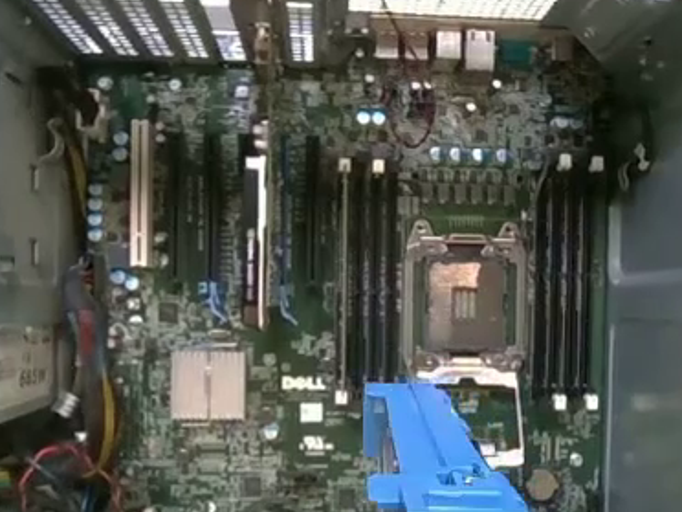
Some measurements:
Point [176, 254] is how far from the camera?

Roughly 17.7 inches.

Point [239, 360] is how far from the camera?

Roughly 17.4 inches.

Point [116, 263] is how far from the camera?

Roughly 17.6 inches.

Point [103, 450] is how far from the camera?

Roughly 15.2 inches.

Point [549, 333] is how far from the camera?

Roughly 17.9 inches.

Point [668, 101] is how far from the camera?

Roughly 15.3 inches.

